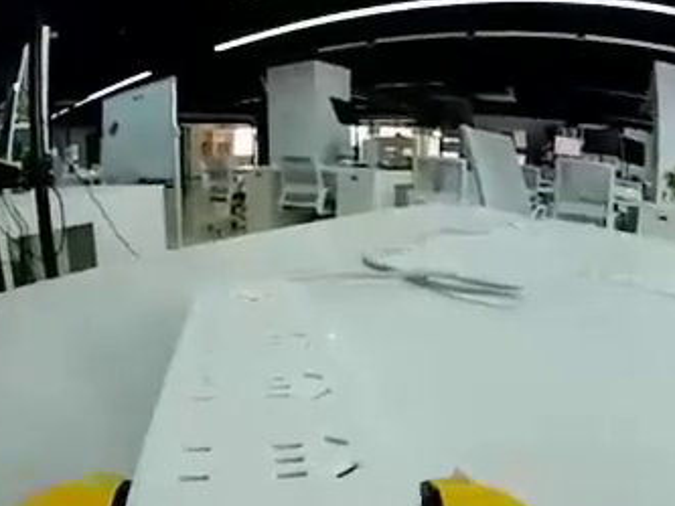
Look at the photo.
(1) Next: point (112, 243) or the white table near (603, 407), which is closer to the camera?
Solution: white table near (603, 407)
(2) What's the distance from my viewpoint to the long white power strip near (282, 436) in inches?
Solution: 4.3
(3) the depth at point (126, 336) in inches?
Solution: 10.2
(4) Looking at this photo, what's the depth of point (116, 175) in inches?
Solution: 99.9
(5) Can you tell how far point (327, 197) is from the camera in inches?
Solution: 158.2
